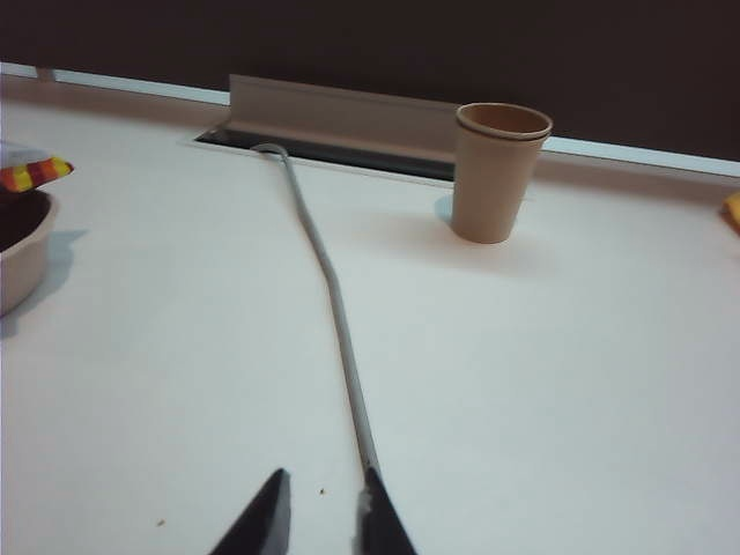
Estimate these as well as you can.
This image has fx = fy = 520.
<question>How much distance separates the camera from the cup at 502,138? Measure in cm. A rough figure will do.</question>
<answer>39 cm</answer>
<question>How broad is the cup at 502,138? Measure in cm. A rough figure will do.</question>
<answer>6 cm</answer>
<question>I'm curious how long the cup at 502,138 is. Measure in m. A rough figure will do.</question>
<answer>0.12 m</answer>
